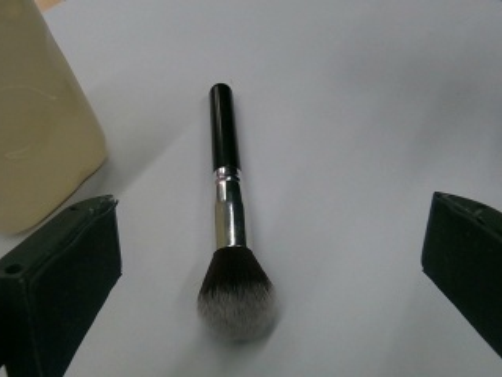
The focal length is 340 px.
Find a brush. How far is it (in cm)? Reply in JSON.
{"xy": [236, 294], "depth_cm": 14.2}
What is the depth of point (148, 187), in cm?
20.6
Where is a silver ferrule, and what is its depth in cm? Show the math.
Location: (229, 204)
Edge pixels: (215, 209), (243, 205)
Apparent size = sqrt((243 - 215)^2 + (209 - 205)^2) = 28 px
Real size ≈ 1.5 cm
Depth = focal length * real size / apparent size = 340 * 1.5 / 28 = 18.2 cm
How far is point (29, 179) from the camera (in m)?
0.17
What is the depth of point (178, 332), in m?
0.16
